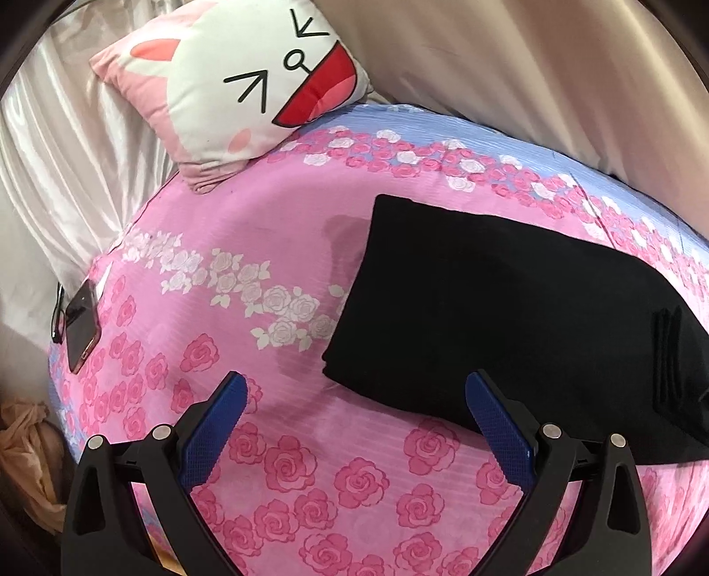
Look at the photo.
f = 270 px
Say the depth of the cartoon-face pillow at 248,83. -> 0.260 meters
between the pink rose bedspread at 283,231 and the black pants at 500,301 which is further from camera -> the pink rose bedspread
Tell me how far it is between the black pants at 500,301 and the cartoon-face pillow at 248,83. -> 0.385 meters
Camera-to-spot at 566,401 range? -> 0.146 meters
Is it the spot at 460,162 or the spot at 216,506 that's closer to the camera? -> the spot at 216,506
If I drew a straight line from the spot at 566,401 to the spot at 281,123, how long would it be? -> 0.463 meters
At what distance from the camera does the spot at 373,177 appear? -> 0.307 meters
